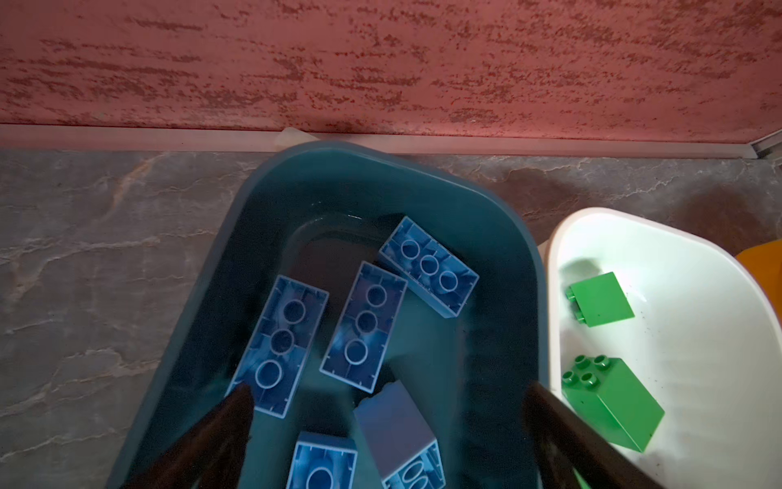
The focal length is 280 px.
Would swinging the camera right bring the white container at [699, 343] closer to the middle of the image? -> yes
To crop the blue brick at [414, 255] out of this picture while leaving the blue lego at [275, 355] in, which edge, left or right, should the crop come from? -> right
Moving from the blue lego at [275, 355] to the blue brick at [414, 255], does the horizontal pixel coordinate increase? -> yes
